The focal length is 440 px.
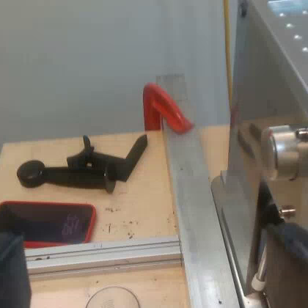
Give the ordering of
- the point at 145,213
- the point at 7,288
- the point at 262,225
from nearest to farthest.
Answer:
the point at 7,288
the point at 262,225
the point at 145,213

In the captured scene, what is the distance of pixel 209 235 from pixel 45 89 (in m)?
0.70

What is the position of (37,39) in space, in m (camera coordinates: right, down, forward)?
(-0.264, -0.260, 1.000)

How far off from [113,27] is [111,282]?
24.33 inches

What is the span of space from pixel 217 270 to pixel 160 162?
24.2 cm

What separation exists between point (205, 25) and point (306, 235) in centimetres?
92.6

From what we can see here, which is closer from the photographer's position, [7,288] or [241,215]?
[7,288]

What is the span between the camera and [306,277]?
0.10m

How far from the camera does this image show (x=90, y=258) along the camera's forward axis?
548mm

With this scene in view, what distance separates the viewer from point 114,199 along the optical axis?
2.136ft

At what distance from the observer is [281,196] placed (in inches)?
13.08

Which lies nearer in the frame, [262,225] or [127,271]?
[262,225]

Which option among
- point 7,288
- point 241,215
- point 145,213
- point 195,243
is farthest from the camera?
point 145,213

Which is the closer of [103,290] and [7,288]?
[7,288]

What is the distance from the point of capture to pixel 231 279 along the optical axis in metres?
0.49

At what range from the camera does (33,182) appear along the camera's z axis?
0.67m

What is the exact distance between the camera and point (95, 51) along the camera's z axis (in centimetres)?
102.2

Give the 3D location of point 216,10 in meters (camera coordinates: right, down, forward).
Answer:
(0.131, -0.306, 0.958)

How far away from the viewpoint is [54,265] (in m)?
0.54

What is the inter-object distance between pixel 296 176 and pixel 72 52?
2.701 ft

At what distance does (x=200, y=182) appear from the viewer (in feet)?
1.98

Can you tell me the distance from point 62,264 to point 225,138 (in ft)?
1.11

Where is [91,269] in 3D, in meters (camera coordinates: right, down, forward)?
(-0.079, 0.146, 0.557)
